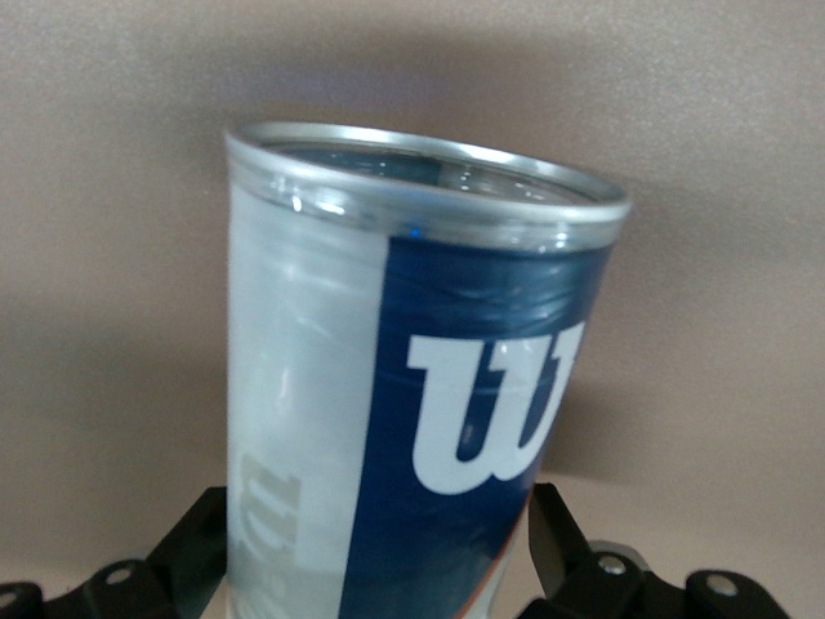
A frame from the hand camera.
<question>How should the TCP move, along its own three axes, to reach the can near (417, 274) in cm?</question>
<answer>Right by 1.1 centimetres / up by 7.4 centimetres / back by 6.1 centimetres.</answer>
